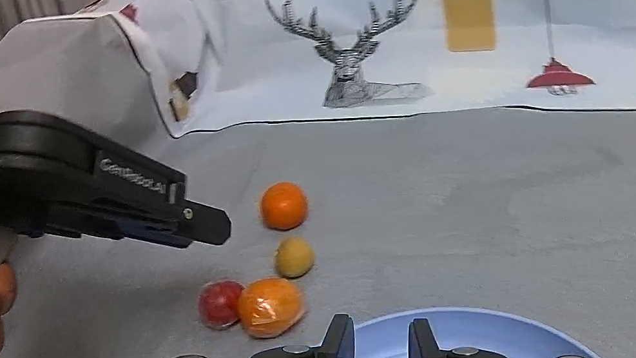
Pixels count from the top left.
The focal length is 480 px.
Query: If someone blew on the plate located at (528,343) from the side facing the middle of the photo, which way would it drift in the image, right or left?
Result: right
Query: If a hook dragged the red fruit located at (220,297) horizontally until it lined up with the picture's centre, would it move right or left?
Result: right
